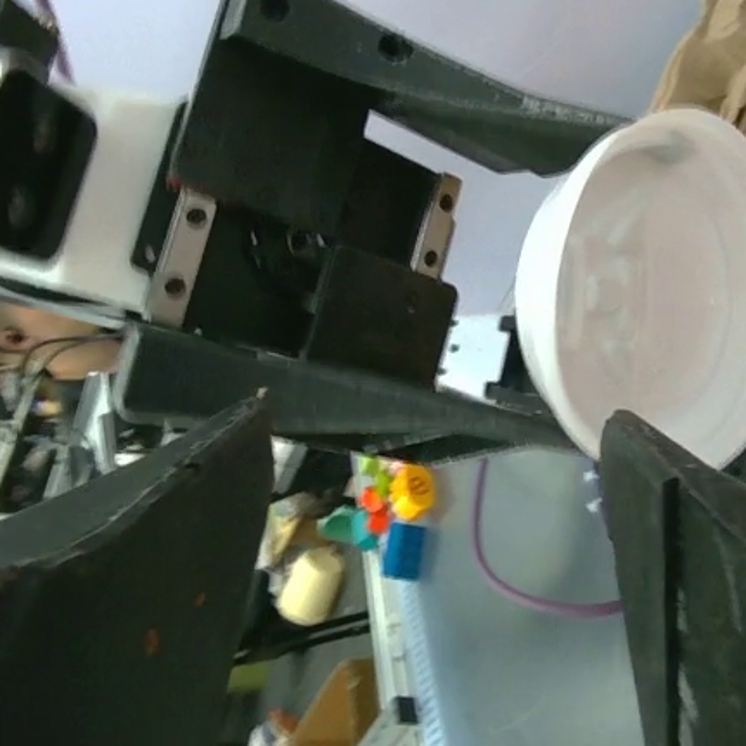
1. Compute the distance from the fingertips to the white lid. No need to be exact.
Measured from the fingertips, the white lid is 7 centimeters away.
